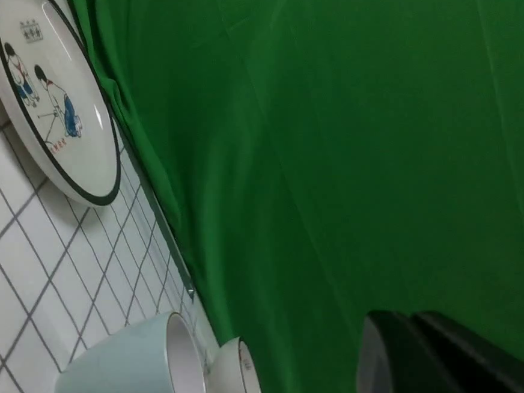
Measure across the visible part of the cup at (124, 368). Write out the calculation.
True size: about 8.6 cm
Edge pixels: (67, 368), (202, 368)
Size in the image = 202 - 67 = 135 px
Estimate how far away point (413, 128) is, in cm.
61.4
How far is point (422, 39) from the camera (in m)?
0.57
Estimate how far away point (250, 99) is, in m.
0.61
